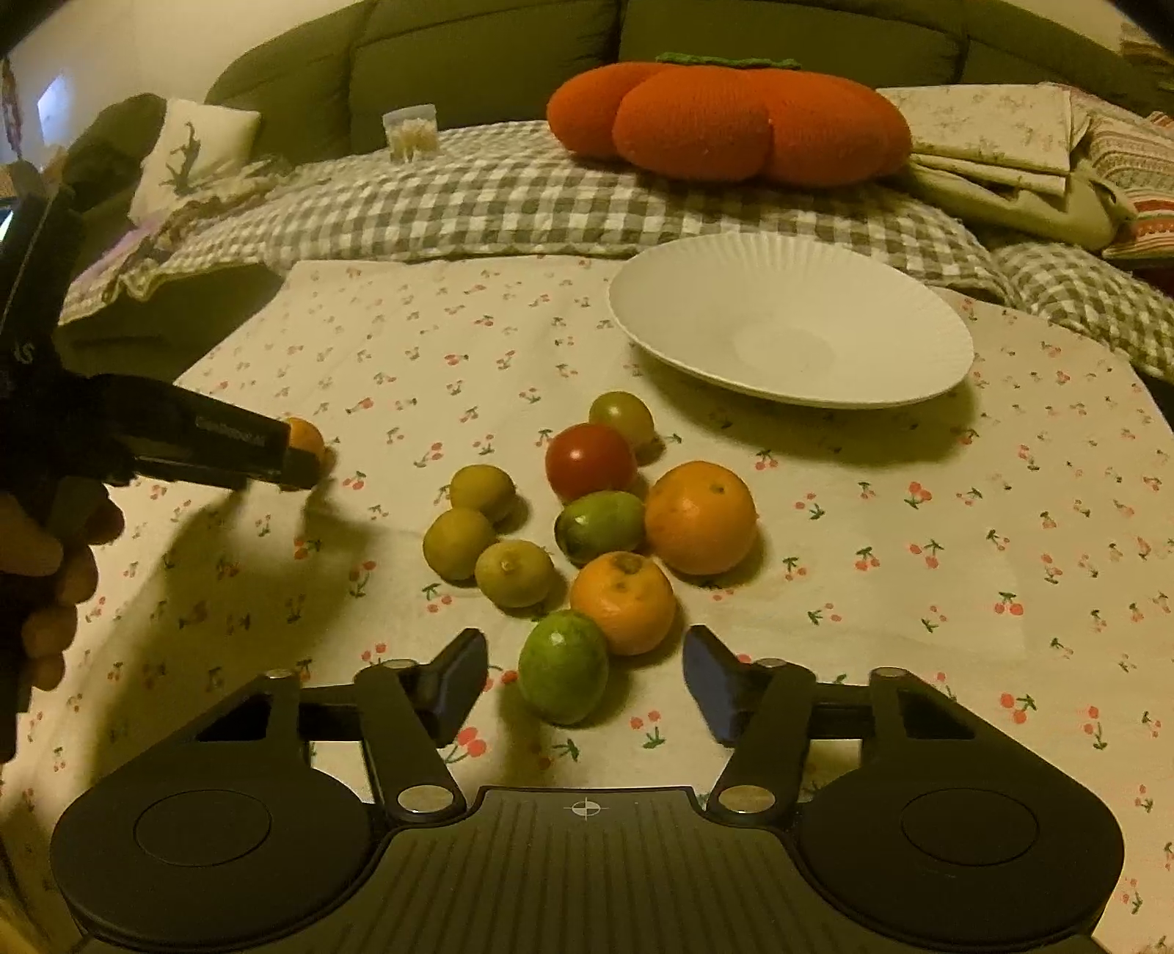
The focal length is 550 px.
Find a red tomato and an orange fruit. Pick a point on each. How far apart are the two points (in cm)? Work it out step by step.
Red tomato: pixel (588, 459), depth ~ 21.7 cm
Orange fruit: pixel (698, 511), depth ~ 18.6 cm
Difference in the image plane ~ 4.3 cm
Depth difference = 21.7 - 18.6 = 3.1 cm
Distance = sqrt(difference in the image plane**2 + depth difference**2) = sqrt(4.3**2 + 3.1**2) = 5.3 cm
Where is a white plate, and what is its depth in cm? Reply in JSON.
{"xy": [789, 319], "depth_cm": 32.6}
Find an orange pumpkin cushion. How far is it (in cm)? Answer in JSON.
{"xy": [695, 124], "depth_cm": 34.1}
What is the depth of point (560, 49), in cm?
70.4
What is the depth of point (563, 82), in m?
0.733
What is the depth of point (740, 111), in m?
0.332
